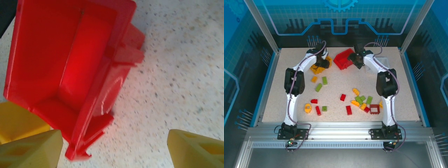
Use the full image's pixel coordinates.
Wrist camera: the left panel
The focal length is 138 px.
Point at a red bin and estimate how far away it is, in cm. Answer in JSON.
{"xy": [63, 59], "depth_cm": 20.4}
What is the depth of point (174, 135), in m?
0.084
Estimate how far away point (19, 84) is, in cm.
16.6
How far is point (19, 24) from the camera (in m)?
0.134
